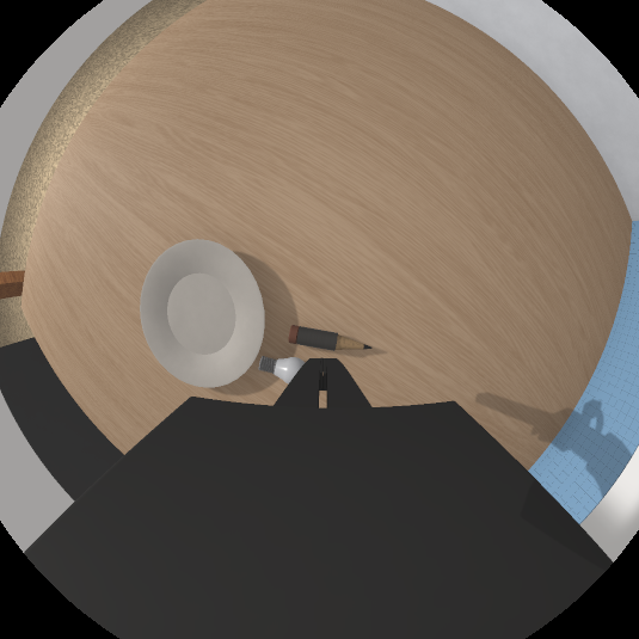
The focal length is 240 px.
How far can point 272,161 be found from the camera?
221 mm

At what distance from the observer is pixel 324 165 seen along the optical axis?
0.220 meters

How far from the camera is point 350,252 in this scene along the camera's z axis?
237 mm

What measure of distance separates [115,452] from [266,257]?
2.048ft

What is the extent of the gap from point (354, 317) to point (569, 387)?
1.504 ft

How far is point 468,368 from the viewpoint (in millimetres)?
255

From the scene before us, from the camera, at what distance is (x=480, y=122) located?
19.5 centimetres

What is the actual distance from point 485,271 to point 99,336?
556mm

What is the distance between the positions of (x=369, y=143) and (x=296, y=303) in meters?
0.201

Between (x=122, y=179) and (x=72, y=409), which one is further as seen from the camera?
(x=72, y=409)

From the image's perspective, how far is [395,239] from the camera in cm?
23.2

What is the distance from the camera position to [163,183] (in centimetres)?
22.5

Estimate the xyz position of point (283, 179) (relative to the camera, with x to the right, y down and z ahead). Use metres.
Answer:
(-0.039, -0.150, 0.224)

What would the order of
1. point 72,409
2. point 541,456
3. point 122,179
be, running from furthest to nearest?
1. point 72,409
2. point 541,456
3. point 122,179

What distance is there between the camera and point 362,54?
182 mm

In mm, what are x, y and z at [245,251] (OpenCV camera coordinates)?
(-79, -72, 239)

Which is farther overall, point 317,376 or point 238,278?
point 238,278
